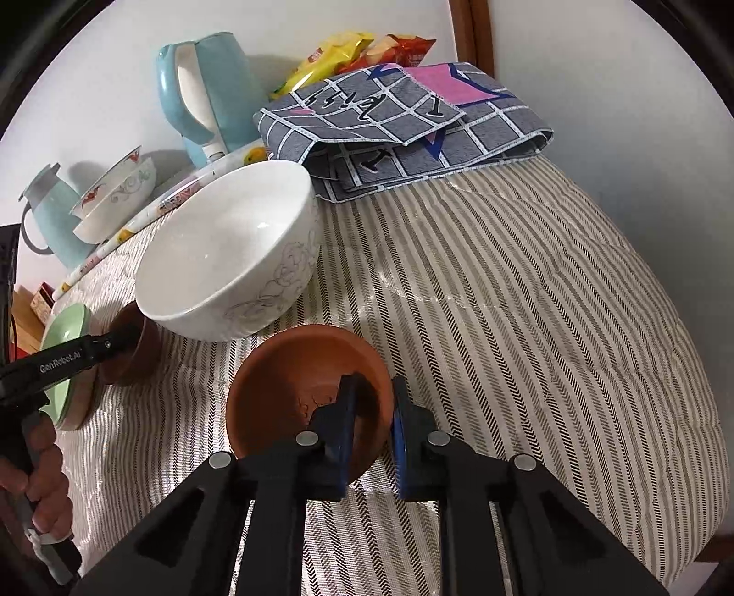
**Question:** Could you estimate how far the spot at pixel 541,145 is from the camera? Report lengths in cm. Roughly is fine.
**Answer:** Roughly 20 centimetres from the viewpoint.

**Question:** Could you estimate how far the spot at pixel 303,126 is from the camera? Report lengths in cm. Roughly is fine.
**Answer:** Roughly 19 centimetres from the viewpoint.

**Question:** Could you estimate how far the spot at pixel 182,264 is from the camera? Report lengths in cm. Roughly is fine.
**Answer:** Roughly 16 centimetres from the viewpoint.

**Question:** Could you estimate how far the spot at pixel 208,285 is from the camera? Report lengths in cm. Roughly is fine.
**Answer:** Roughly 17 centimetres from the viewpoint.

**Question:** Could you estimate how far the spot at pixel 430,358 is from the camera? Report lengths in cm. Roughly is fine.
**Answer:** Roughly 13 centimetres from the viewpoint.

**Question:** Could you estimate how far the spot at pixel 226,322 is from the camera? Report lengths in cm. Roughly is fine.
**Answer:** Roughly 12 centimetres from the viewpoint.

